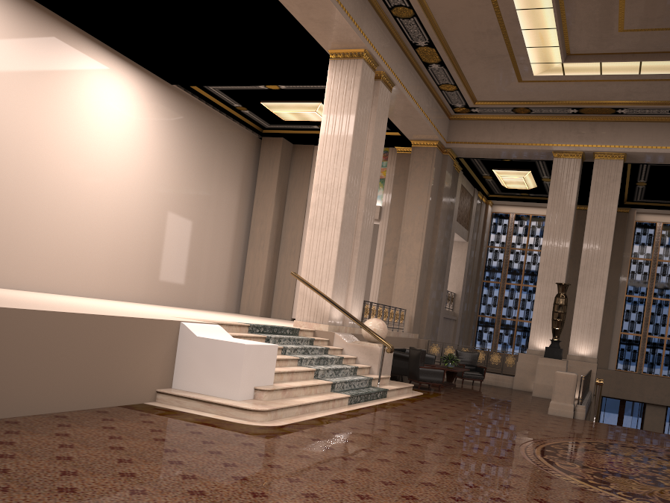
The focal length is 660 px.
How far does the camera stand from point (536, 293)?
56.6 ft

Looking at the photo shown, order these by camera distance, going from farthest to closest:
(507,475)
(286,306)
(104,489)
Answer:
(286,306) > (507,475) > (104,489)

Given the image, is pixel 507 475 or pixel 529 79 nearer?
pixel 507 475

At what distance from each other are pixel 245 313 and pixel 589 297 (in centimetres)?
974

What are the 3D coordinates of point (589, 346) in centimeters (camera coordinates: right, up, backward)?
(651, -243, -1654)

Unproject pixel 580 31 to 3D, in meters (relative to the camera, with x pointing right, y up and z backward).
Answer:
(4.81, 4.28, -13.34)

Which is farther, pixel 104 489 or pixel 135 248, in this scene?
pixel 135 248

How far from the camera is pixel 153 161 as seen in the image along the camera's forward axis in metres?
16.2

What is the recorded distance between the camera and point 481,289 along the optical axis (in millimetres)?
25132

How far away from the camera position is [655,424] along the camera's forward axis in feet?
70.2

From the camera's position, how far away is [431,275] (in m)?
18.4

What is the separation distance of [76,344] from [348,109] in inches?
312

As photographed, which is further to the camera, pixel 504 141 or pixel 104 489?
pixel 504 141

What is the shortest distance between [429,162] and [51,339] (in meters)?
13.5

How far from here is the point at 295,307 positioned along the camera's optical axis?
1997 centimetres

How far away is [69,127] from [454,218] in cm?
1153

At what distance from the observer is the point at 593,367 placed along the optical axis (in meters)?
16.2

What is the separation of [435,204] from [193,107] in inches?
273

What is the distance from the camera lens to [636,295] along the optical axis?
23.0 meters

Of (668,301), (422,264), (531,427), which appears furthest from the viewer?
(668,301)

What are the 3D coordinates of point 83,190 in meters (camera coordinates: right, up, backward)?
(-5.30, 1.26, -14.24)

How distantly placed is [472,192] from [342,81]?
36.3 ft

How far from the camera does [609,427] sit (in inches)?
430
